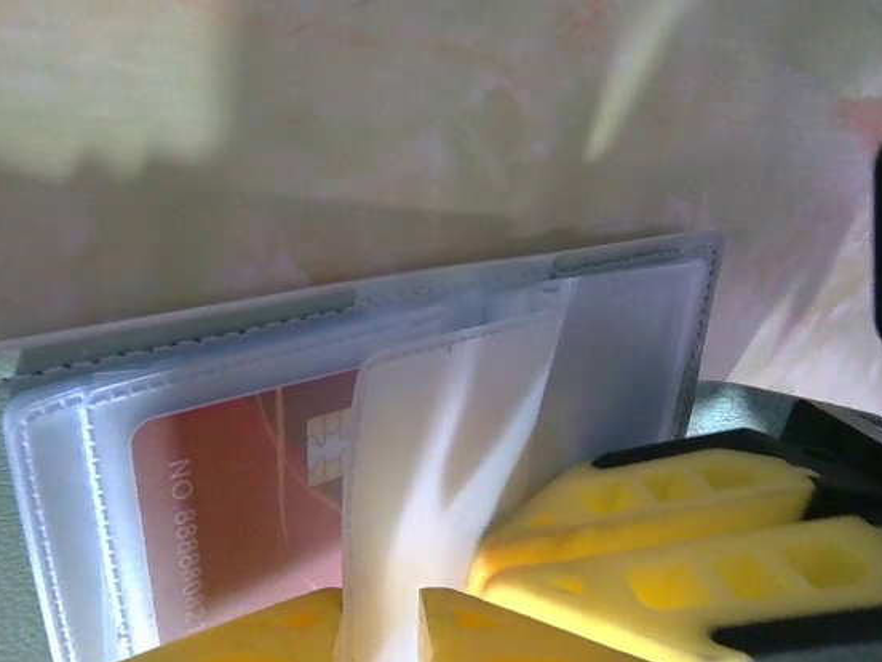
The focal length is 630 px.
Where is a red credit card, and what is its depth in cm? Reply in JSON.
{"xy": [237, 475], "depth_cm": 8.2}
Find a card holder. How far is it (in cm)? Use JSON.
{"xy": [635, 299], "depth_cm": 12.6}
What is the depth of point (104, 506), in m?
0.072
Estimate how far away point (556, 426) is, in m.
0.125
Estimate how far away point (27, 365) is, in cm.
6.6
